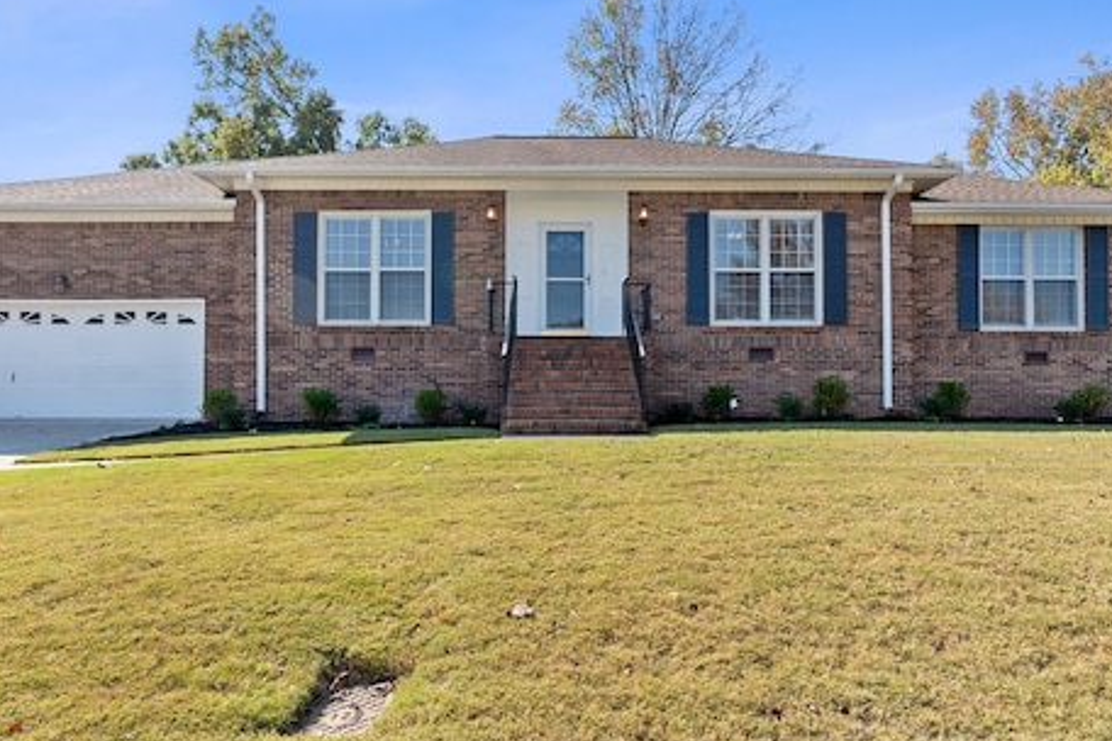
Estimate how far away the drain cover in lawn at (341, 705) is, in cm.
289.6
